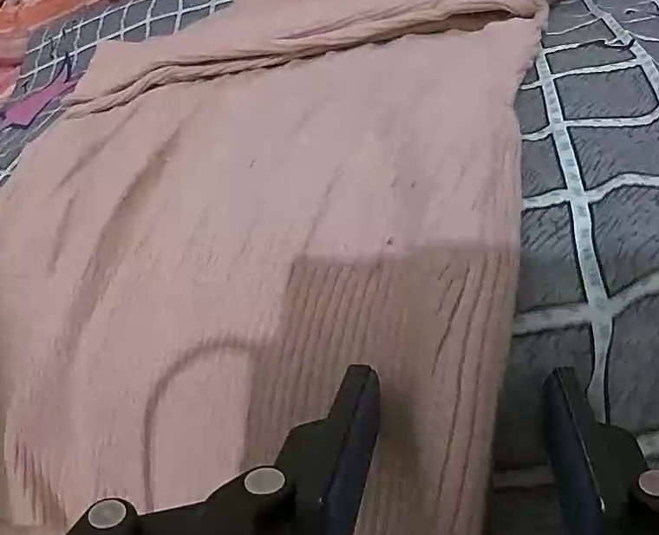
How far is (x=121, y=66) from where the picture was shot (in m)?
0.384

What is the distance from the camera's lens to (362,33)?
0.934ft

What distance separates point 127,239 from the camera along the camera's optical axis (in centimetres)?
19.7

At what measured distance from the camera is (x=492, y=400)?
0.108 metres

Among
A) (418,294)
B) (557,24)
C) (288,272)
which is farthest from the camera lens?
(557,24)

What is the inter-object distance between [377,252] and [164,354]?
0.241 feet

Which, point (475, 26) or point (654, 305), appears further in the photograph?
point (475, 26)

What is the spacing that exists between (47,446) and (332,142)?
0.149 metres

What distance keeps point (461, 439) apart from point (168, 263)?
0.117m

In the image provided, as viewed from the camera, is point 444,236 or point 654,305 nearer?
point 654,305

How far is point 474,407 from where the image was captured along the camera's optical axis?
0.108 m

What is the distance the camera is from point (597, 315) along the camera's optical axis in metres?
0.113

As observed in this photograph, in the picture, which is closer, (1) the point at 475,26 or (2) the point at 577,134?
(2) the point at 577,134

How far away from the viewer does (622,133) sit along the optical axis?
14.7cm

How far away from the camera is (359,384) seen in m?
0.112

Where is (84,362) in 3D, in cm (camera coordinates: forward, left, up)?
(17.1, 8.7, -3.2)

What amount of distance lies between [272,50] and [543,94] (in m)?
0.184

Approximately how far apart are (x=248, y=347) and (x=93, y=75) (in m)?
0.353

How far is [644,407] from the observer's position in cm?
9.8

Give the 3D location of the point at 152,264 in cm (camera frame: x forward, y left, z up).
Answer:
(18.3, 6.4, 0.0)

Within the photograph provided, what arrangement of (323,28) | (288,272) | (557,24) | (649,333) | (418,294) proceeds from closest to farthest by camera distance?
(649,333)
(418,294)
(288,272)
(557,24)
(323,28)

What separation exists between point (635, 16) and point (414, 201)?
18.9cm

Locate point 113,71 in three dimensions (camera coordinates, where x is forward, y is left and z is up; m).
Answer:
(0.386, 0.181, 0.150)
